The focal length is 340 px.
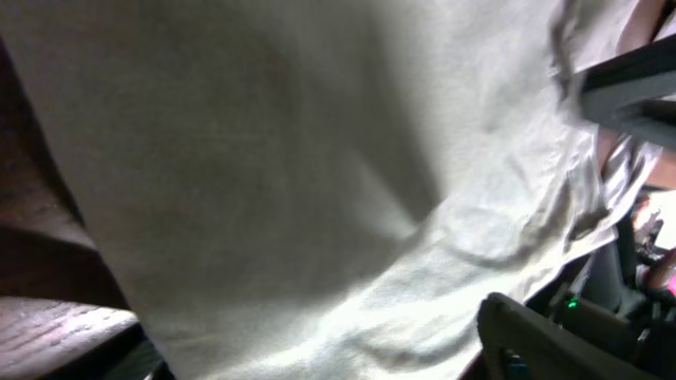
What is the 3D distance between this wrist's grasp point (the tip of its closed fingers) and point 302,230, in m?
0.027

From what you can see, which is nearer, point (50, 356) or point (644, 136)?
point (50, 356)

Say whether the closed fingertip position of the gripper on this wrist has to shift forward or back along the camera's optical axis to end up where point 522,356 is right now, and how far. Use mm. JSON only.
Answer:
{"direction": "back", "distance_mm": 19}

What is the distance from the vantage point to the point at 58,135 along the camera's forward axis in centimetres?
6.4

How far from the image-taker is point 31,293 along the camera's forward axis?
0.219ft

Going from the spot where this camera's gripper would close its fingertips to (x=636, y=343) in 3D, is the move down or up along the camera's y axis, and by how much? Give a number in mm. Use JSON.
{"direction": "down", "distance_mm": 116}

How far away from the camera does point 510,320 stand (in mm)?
80

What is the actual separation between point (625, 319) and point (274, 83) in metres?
0.441

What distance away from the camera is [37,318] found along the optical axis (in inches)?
2.72

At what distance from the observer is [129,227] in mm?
76

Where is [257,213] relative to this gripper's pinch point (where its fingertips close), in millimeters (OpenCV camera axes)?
(-22, -27, 1)

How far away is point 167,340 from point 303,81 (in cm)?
7.2

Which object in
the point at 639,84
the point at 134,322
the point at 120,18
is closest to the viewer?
the point at 120,18

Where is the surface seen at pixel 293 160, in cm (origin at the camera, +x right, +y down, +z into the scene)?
(-1.4, -0.9, 9.9)

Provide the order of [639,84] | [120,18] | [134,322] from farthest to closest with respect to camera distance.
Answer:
[639,84], [134,322], [120,18]

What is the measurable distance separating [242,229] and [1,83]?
5.6cm

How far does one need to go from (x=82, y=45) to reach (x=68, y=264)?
0.043m

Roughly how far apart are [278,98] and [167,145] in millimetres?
30

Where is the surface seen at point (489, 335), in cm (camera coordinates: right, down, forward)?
(4.0, 3.8, 9.0)

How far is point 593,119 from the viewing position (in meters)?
0.122

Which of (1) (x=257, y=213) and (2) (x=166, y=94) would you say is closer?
(2) (x=166, y=94)

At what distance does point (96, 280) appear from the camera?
73 millimetres

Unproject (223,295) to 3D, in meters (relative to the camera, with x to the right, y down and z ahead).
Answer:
(-0.033, 0.029, 0.095)

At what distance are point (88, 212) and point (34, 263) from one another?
0.013m

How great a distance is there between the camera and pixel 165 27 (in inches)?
2.67

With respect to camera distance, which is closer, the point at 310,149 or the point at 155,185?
the point at 155,185

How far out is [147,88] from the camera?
0.071m
